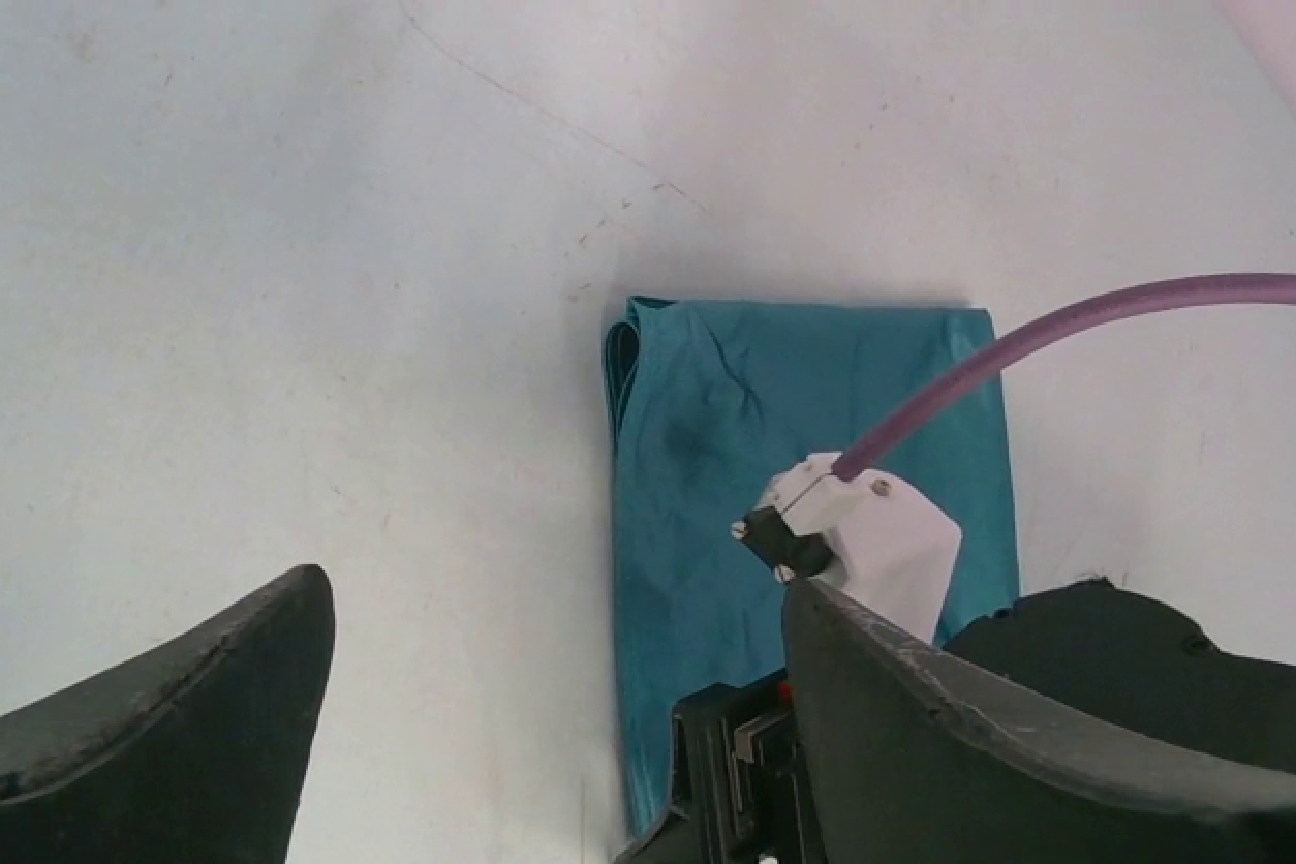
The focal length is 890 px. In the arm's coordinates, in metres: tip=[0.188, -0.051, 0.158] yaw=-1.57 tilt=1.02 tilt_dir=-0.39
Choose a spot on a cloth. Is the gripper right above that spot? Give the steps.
Cloth: at (749, 383)
Going straight down, the gripper lands at: (299, 562)
Error right in the picture ≈ 0.184 m
Error up in the picture ≈ 0.070 m
Picture right, in the arm's axes = (cos(yaw), sin(yaw)) = (cos(-1.57), sin(-1.57)) = (0.001, -1.000)
Picture up, in the arm's axes = (-sin(yaw), cos(yaw)) = (1.000, 0.001)
Move = error right · picture right + error up · picture up = 0.184 · (0.001, -1.000) + 0.070 · (1.000, 0.001) = (0.070, -0.184) m
Goal = tip + move = (0.188, -0.051) + (0.070, -0.184) = (0.258, -0.235) m
Distance to move = √(0.070² + (-0.184)²) = 0.197 m
Lined up (within 0.02 m)? 0.197 ≥ 0.02, so no
